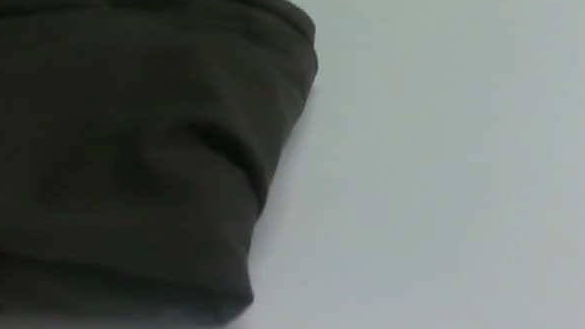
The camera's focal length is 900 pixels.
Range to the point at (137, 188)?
31.3 cm
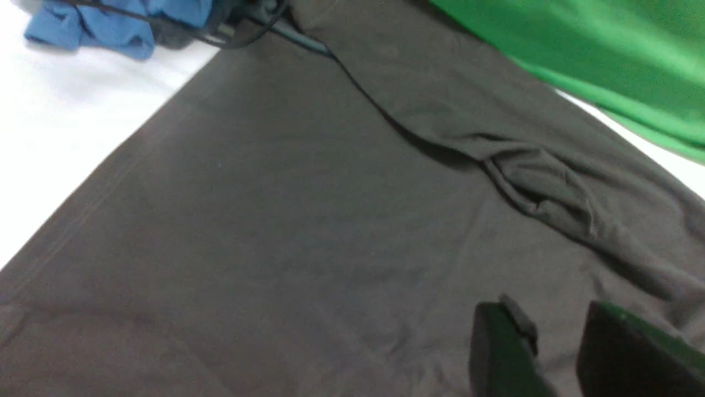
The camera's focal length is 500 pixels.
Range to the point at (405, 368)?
37.3 cm
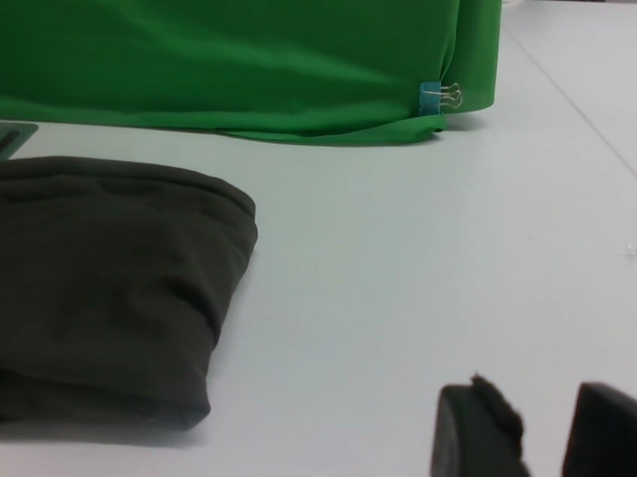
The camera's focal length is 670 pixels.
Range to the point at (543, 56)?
86.1 cm
